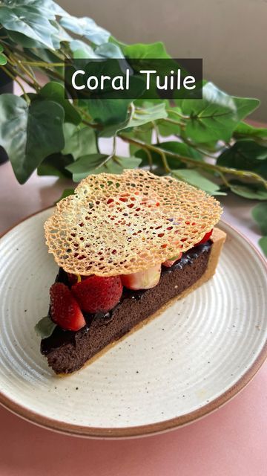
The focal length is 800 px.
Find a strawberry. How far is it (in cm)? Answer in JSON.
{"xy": [98, 293], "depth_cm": 42.9}
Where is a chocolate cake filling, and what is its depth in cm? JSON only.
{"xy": [122, 314], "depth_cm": 45.6}
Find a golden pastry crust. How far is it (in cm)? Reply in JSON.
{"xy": [127, 223], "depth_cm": 46.4}
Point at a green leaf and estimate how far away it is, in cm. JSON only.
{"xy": [215, 114], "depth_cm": 54.9}
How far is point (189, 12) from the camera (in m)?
0.665
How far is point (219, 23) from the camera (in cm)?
65.9
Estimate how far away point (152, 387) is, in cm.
42.0
